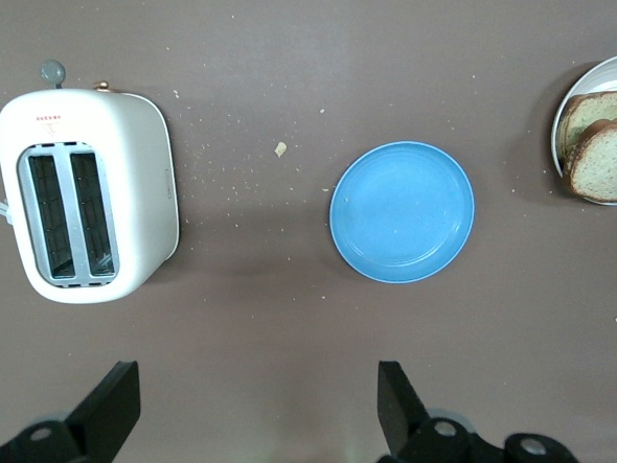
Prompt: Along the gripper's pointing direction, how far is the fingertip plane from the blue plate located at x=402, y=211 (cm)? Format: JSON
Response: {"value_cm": 40.9}

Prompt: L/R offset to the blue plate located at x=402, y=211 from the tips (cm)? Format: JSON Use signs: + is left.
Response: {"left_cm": -17.3}

